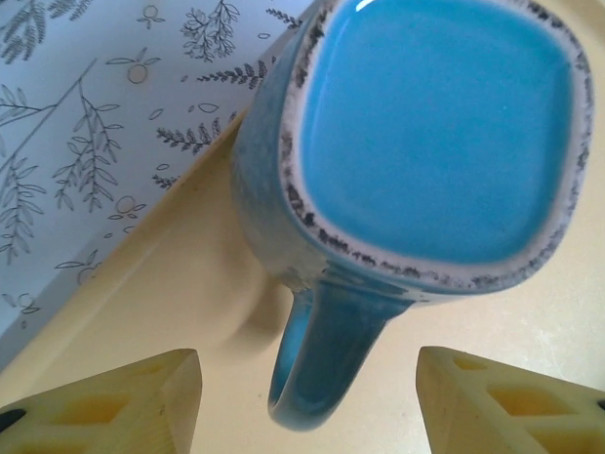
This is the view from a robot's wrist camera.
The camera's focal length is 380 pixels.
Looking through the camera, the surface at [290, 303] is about 16.0 cm away.
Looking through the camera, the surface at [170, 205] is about 15.7 cm away.
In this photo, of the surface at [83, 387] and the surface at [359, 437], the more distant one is the surface at [359, 437].
